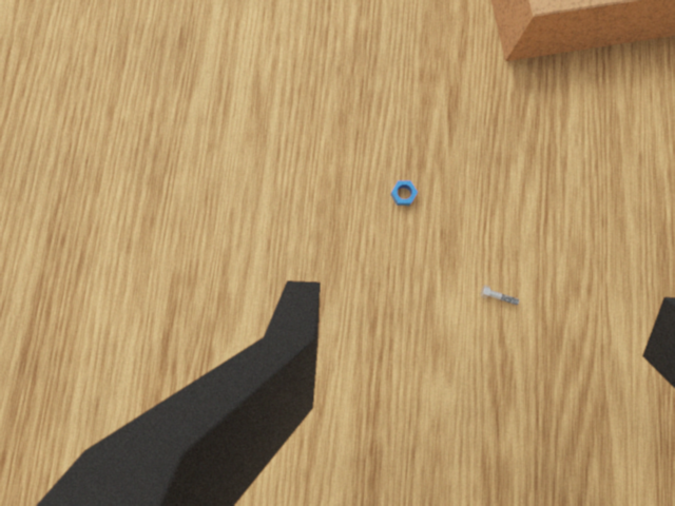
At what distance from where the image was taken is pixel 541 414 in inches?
9.76

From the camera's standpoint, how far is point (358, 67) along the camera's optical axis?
0.280 m

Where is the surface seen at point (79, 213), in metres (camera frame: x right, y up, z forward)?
(-0.150, 0.023, 0.267)

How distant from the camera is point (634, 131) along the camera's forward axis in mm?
273

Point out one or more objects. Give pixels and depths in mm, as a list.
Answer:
- bolt [498,295]: 253 mm
- nut [408,188]: 265 mm

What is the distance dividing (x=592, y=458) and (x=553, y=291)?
89mm

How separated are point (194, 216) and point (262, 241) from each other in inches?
1.66

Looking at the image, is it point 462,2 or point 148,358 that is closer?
point 148,358

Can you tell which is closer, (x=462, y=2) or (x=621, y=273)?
(x=621, y=273)

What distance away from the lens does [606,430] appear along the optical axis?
246 mm

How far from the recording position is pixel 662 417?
24.7 centimetres

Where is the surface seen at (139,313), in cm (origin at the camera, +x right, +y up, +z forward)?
(-11.1, -3.4, 25.8)

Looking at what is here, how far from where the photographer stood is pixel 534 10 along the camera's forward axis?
0.239 metres

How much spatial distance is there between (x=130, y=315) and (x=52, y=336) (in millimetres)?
44

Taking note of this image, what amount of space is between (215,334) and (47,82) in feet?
0.610

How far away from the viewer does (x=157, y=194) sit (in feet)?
0.882

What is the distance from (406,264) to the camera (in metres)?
0.261
